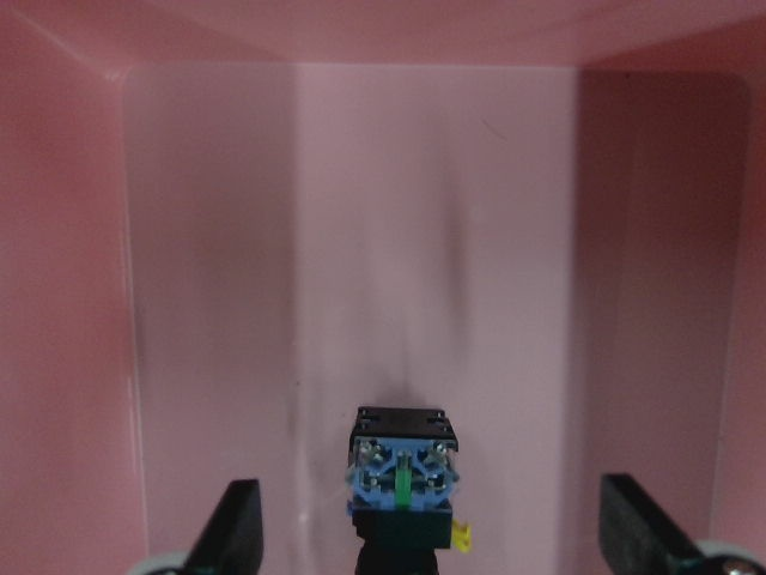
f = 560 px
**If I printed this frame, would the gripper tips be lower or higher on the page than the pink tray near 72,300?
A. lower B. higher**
A.

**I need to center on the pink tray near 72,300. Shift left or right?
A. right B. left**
B.

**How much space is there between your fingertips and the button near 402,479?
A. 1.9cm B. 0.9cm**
A.

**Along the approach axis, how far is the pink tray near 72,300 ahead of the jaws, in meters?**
0.010m

